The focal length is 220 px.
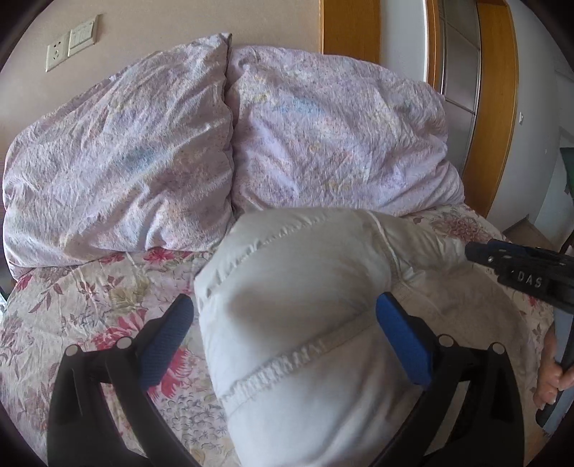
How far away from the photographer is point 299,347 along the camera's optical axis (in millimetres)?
88

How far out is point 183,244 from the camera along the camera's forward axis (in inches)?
11.66

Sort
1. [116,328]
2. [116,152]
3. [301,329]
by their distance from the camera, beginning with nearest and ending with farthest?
[301,329] → [116,328] → [116,152]

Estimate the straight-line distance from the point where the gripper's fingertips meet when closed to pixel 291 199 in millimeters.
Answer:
230

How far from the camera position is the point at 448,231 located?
1.178 ft

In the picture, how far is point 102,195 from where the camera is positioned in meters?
0.25

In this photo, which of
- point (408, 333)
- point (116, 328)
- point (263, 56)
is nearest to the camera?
point (408, 333)

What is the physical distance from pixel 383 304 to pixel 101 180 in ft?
1.27

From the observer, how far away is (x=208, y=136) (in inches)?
11.26

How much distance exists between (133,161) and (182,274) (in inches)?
7.32

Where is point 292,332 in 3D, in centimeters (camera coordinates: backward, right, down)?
(-9.3, 0.3, 4.4)

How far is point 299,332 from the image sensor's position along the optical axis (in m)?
0.09

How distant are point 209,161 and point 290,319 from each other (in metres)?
0.27

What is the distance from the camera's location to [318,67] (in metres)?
0.31

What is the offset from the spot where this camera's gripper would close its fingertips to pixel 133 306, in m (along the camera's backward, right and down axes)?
(-0.086, -0.190, 0.055)

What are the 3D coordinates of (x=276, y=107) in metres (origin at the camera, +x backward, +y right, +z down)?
(-0.302, -0.015, -0.197)

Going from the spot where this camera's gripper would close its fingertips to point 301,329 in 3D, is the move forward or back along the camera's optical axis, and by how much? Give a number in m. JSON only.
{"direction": "back", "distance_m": 0.037}

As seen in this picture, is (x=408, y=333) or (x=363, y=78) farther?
(x=363, y=78)

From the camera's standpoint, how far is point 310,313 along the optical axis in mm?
99

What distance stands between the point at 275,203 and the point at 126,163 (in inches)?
9.73

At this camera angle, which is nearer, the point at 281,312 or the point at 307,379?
the point at 307,379

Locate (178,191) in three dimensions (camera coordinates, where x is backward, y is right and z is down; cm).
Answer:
(-27.9, -15.1, -6.1)

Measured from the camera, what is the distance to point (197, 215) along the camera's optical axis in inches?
11.35

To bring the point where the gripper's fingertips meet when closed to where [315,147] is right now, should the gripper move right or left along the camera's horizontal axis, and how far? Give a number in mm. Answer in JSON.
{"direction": "right", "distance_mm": 46}

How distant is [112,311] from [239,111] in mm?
344

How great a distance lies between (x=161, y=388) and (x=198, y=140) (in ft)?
0.99

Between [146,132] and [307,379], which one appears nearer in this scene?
[307,379]
